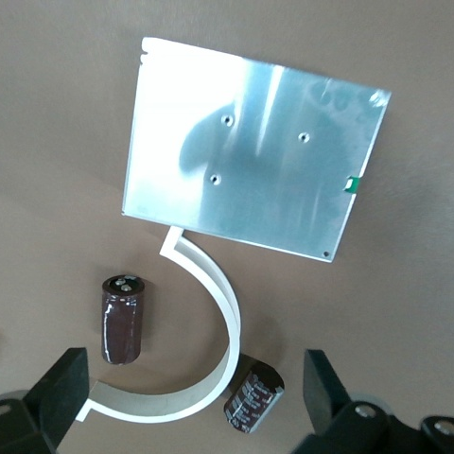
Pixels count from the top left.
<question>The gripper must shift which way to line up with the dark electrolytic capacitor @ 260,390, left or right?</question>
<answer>Right.</answer>
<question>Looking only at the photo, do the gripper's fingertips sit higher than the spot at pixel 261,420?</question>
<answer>Yes.</answer>
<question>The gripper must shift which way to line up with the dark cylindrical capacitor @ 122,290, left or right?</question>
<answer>Left.</answer>
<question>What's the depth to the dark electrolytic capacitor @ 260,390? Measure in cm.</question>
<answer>26.9 centimetres.</answer>
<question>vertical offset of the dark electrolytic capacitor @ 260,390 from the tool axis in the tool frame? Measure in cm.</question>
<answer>6.4 centimetres down.</answer>
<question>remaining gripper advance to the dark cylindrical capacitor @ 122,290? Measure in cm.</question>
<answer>9.8 centimetres.</answer>
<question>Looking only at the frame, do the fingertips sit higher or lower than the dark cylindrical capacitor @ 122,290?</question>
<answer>Lower.</answer>
